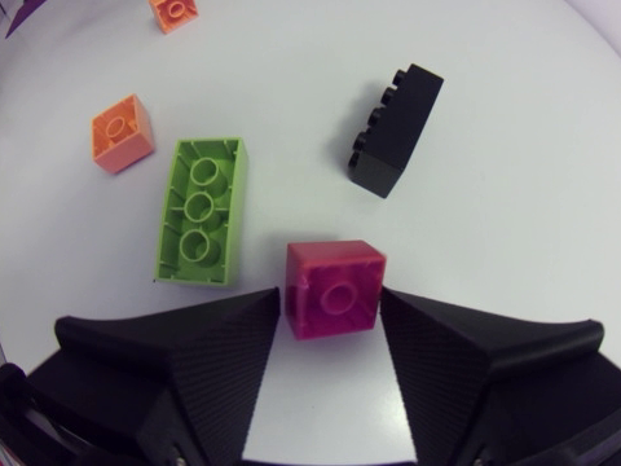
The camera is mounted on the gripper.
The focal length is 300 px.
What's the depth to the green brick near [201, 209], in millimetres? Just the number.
122

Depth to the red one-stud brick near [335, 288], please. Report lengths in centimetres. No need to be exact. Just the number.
12

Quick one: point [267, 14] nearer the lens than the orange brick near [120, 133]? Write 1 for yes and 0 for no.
0

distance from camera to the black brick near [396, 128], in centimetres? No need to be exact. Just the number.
11

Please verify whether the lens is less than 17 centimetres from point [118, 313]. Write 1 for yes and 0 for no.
1

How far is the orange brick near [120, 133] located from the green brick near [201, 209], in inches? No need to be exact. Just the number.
3

